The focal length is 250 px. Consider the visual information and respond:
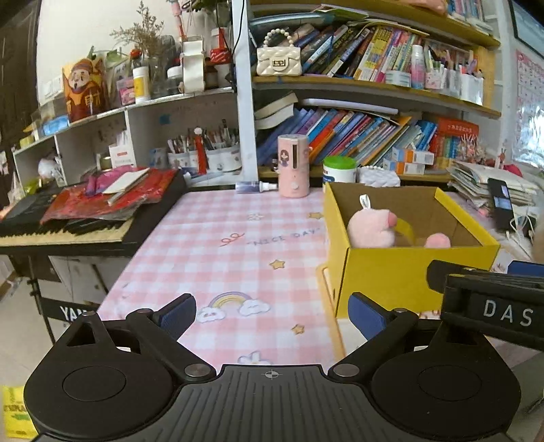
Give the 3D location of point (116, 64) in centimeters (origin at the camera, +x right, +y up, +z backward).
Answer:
(-64.5, 70.1, -71.8)

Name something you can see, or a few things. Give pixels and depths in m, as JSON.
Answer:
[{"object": "pink cylinder", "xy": [293, 167], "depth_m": 0.633}, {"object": "keyboard", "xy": [68, 224], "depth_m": 0.503}, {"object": "yellow cardboard box", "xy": [394, 272], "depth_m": 0.279}, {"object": "small spray bottle", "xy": [255, 187], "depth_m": 0.707}, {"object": "pink plush toy", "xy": [372, 227], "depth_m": 0.311}, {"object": "pink checked tablecloth", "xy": [221, 245], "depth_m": 0.496}]

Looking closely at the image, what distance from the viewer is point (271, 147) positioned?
763 millimetres

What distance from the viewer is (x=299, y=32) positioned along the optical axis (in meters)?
0.560

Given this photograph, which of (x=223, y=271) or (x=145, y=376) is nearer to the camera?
(x=145, y=376)

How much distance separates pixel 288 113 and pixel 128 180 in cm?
51.5

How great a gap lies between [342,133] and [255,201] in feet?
1.194

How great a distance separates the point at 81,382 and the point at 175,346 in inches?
1.30

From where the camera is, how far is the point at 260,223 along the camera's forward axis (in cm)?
56.4

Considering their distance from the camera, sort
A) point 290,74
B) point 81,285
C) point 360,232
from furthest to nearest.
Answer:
point 81,285
point 290,74
point 360,232

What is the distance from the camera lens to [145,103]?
26.47 inches

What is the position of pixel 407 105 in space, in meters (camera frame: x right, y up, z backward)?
(0.484, 0.467, -0.738)

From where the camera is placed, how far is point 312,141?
759 millimetres

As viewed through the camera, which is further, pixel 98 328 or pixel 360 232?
pixel 360 232

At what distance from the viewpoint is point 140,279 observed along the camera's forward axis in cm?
40.8

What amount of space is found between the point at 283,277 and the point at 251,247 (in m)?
0.106

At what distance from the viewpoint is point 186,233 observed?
0.540m

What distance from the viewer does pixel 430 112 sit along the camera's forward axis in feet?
2.512
